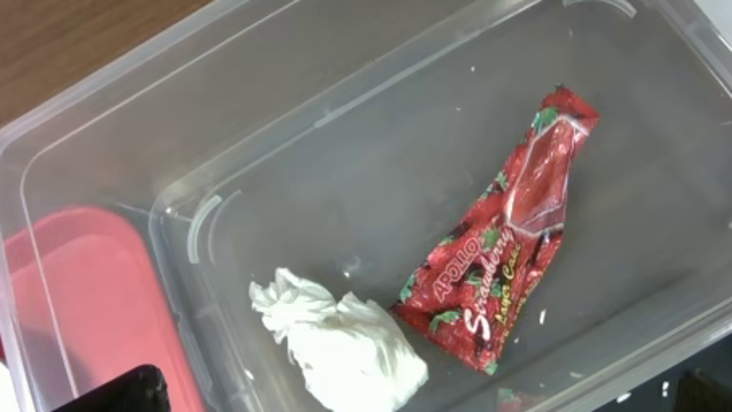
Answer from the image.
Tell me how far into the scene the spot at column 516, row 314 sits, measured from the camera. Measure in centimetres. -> approx. 23.8 centimetres
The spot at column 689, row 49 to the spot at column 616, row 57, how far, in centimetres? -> approx. 3.6 centimetres
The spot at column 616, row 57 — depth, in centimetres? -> approx. 25.9 centimetres
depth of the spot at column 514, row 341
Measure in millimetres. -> approx. 241 millimetres
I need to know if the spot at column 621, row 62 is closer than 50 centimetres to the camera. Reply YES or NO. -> YES
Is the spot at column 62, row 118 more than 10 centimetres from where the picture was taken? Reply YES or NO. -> YES
